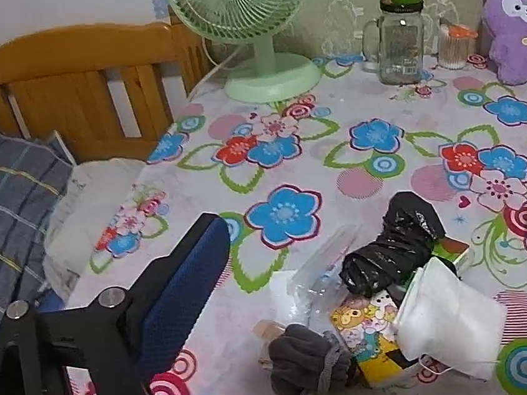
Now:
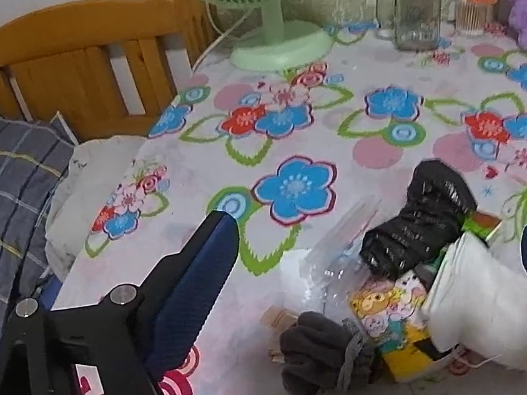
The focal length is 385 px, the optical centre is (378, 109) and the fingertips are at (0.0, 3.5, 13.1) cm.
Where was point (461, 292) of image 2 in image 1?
[426, 309]
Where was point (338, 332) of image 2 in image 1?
[320, 342]
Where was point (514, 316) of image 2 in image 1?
[475, 331]
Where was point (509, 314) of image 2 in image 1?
[470, 330]
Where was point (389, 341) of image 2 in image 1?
[364, 351]
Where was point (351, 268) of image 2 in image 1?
[332, 287]
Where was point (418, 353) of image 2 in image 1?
[389, 362]
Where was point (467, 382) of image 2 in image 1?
[435, 389]
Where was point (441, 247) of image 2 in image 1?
[411, 270]
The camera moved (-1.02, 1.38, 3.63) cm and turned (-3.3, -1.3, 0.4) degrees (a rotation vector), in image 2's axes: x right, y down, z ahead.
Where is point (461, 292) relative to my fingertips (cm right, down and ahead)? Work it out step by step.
In image 1: (426, 309)
Lens distortion: too large to triangulate
Depth ≈ 21.0 cm
Right of the camera ≈ 5.0 cm
Down from the camera ≈ 11.0 cm
From the fingertips = (right, down, depth) − fingertips = (5.0, 11.0, 21.0) − (0.0, 3.5, 13.1) = (5.0, 7.5, 7.9) cm
Between the fingers? no
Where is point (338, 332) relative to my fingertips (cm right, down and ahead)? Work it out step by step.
In image 1: (320, 342)
Lens distortion: too large to triangulate
Depth ≈ 20.3 cm
Right of the camera ≈ -2.4 cm
Down from the camera ≈ 13.4 cm
From the fingertips = (right, down, depth) − fingertips = (-2.4, 13.4, 20.3) − (0.0, 3.5, 13.1) = (-2.4, 9.9, 7.2) cm
Between the fingers? no
